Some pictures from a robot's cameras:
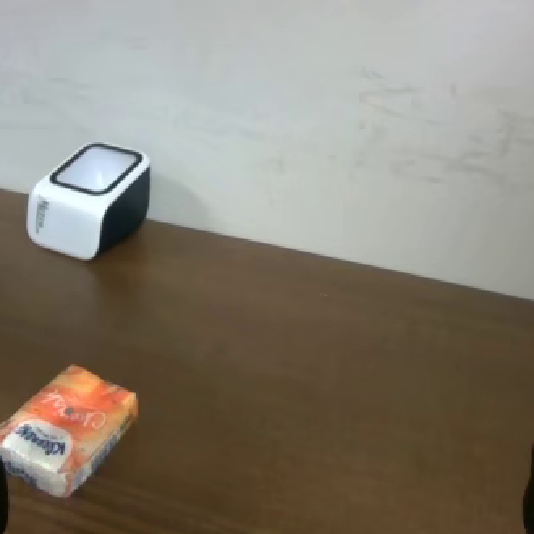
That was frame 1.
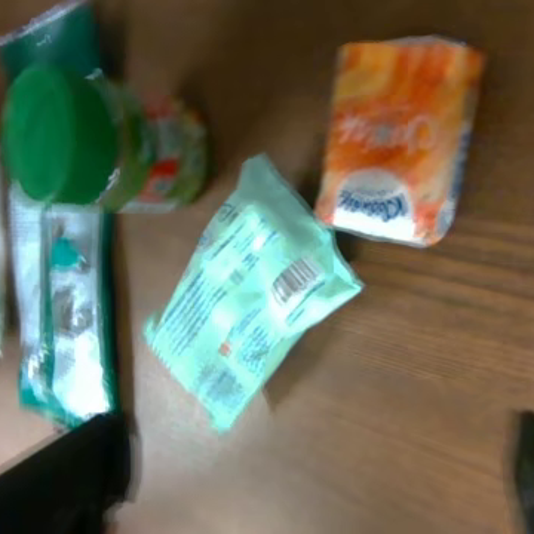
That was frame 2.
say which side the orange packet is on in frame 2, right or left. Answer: Right.
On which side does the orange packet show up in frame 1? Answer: Left.
